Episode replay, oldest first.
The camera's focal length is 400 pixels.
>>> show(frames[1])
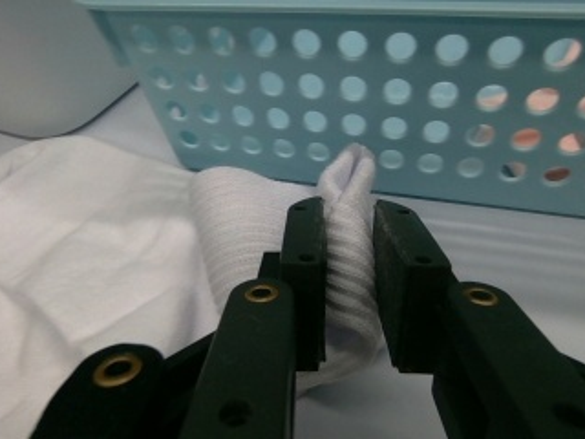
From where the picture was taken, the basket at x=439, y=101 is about 12.8 centimeters away.
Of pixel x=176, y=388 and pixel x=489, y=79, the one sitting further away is pixel x=489, y=79.
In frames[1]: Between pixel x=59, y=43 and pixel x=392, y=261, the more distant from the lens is pixel x=59, y=43.
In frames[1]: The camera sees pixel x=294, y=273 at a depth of 7.3 centimeters.
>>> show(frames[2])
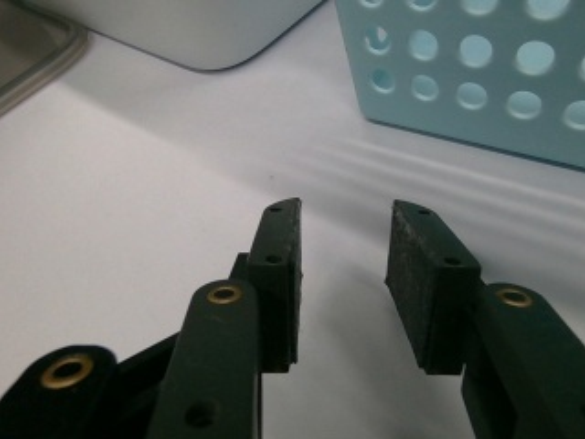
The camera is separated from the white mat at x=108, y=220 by 16.5 centimeters.
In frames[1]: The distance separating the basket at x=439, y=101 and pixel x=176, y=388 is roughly 11.4 centimeters.
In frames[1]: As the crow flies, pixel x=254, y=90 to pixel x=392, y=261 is 9.4 centimeters.
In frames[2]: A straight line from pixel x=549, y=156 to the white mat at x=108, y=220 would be 16.2 centimeters long.
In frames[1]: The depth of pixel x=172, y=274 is 16.0 centimeters.
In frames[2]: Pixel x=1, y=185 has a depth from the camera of 20.1 centimeters.
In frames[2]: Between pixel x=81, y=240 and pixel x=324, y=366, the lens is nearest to pixel x=324, y=366.
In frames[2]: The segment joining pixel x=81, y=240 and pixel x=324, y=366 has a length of 11.2 centimeters.
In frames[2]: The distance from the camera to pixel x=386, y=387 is 10.0 centimeters.
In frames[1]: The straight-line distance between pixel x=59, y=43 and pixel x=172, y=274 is 13.7 centimeters.
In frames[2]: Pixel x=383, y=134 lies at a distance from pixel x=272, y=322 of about 9.8 centimeters.
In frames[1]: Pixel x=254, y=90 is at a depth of 14.8 centimeters.
